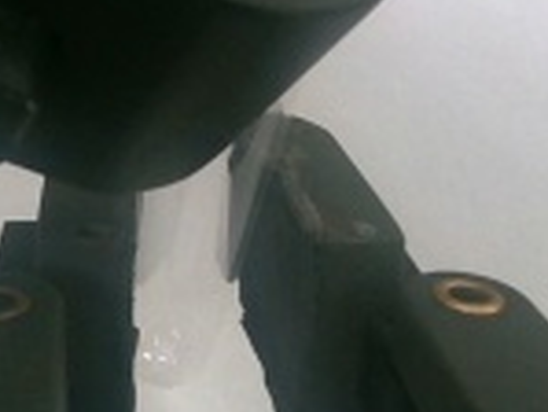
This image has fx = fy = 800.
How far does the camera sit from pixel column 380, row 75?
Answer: Approx. 0.212 m
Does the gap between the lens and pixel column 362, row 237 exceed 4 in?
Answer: No
